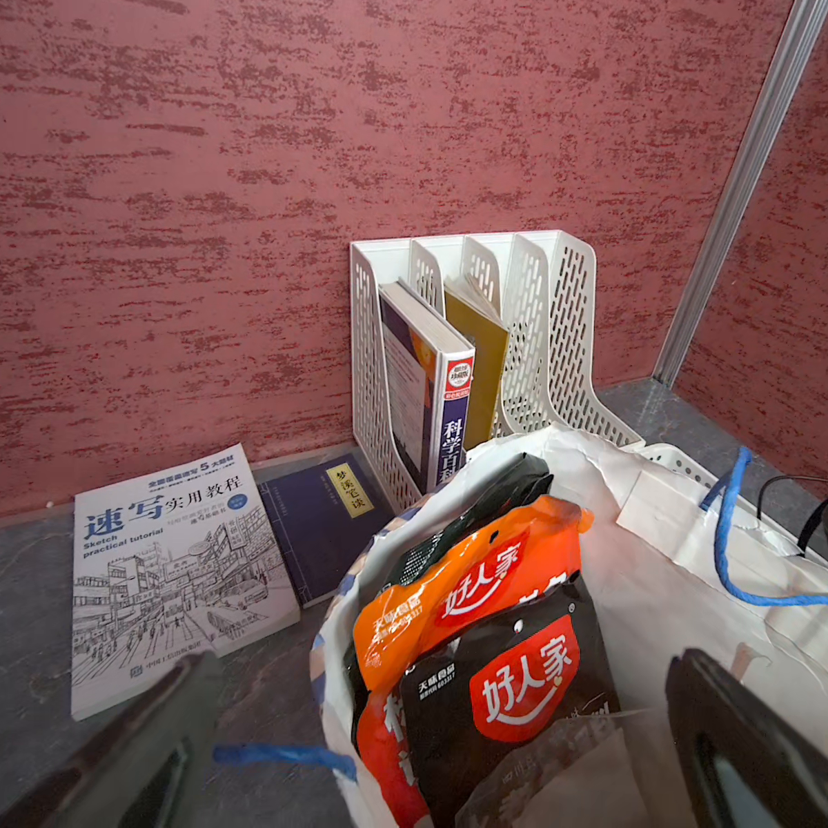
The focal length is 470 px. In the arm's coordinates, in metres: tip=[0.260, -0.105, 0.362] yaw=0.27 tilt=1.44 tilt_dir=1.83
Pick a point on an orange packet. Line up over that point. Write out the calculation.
Orange packet: at (497, 570)
Where the gripper would land: below the image
Error right in the image ≈ 0.049 m
Error up in the image ≈ 0.143 m
Image right, in the arm's axes = (cos(yaw), sin(yaw)) = (cos(0.27), sin(0.27)) = (0.964, 0.267)
Image up, in the arm's axes = (-sin(yaw), cos(yaw)) = (-0.267, 0.964)
Move = error right · image right + error up · image up = 0.049 · (0.964, 0.267) + 0.143 · (-0.267, 0.964) = (0.009, 0.151) m
Target = tip + move = (0.260, -0.105) + (0.009, 0.151) = (0.269, 0.046) m
Length of the move = √(0.009² + 0.151²) = 0.151 m
Lined up already (within 0.02 m)? 0.151 ≥ 0.02, so no
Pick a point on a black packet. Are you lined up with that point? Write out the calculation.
Black packet: at (482, 694)
Where the gripper would land: below the image
Error right in the image ≈ 0.044 m
Error up in the image ≈ 0.094 m
Image right, in the arm's axes = (cos(yaw), sin(yaw)) = (cos(0.27), sin(0.27)) = (0.964, 0.267)
Image up, in the arm's axes = (-sin(yaw), cos(yaw)) = (-0.267, 0.964)
Move = error right · image right + error up · image up = 0.044 · (0.964, 0.267) + 0.094 · (-0.267, 0.964) = (0.017, 0.102) m
Target = tip + move = (0.260, -0.105) + (0.017, 0.102) = (0.277, -0.003) m
Length of the move = √(0.017² + 0.102²) = 0.103 m
Lined up (within 0.02 m)? 0.103 ≥ 0.02, so no
